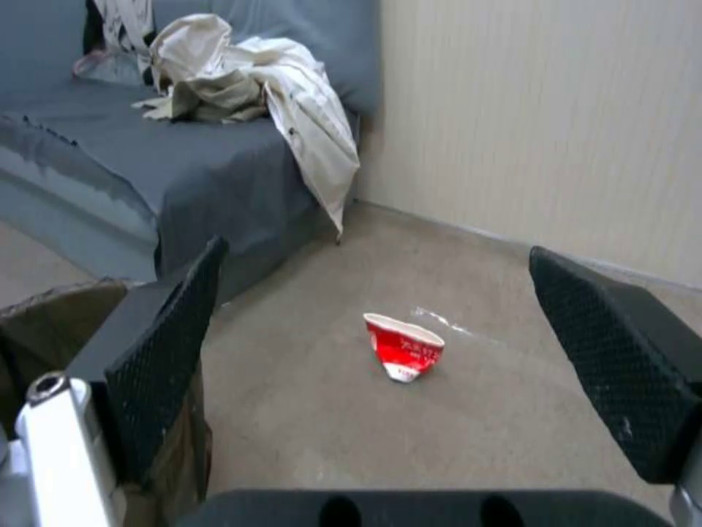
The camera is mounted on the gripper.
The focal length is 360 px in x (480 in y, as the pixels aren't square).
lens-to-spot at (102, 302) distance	44.9 cm
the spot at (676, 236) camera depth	91.6 cm
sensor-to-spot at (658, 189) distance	90.6 cm
